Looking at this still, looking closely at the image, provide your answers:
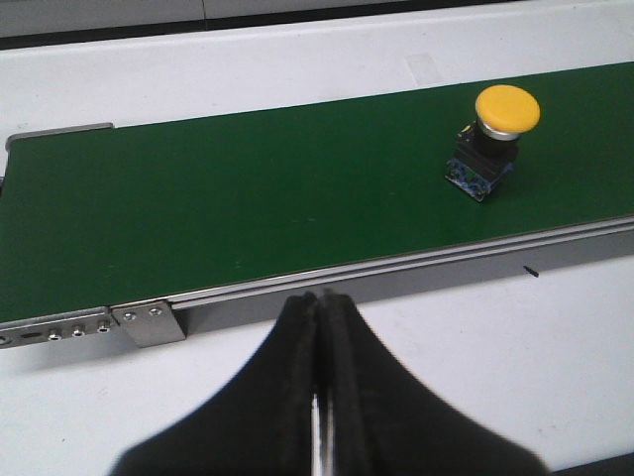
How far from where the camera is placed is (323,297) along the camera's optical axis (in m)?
0.117

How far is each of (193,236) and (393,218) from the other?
0.451 feet

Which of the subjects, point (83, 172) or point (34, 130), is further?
point (34, 130)

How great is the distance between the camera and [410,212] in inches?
13.44

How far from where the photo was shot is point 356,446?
2.60 inches

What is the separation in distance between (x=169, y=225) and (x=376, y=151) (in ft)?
0.532

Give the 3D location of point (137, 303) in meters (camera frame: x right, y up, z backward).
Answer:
(-0.111, -0.054, -0.301)

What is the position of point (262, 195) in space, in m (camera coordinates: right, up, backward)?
(-0.040, 0.014, -0.347)

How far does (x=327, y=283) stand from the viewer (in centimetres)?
33.6

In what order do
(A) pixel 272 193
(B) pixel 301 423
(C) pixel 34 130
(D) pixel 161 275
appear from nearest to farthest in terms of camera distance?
(B) pixel 301 423
(D) pixel 161 275
(A) pixel 272 193
(C) pixel 34 130

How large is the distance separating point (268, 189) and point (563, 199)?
21.2cm

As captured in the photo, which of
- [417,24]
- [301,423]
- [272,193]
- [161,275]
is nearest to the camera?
[301,423]

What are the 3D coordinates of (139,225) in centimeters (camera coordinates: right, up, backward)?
(-12.1, -0.7, -33.1)

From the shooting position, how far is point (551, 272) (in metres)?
0.400

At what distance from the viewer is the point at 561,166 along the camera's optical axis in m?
0.369

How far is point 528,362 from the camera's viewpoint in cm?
35.8

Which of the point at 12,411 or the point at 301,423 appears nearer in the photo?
the point at 301,423

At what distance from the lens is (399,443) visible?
0.203ft

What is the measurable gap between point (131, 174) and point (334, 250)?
6.27 inches

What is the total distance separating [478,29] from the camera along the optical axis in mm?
573

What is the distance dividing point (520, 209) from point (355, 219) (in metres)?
0.118

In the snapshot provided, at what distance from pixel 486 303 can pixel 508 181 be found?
0.097 m

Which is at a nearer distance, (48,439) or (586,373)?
(48,439)
